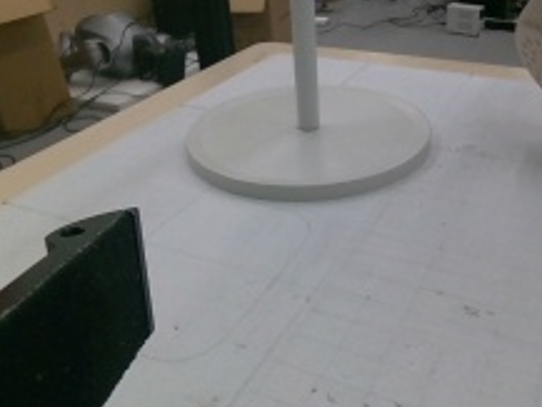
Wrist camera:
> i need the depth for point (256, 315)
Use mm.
299
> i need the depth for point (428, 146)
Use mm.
435
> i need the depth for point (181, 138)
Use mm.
512
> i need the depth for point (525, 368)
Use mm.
245
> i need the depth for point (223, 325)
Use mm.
295
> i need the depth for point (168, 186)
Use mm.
435
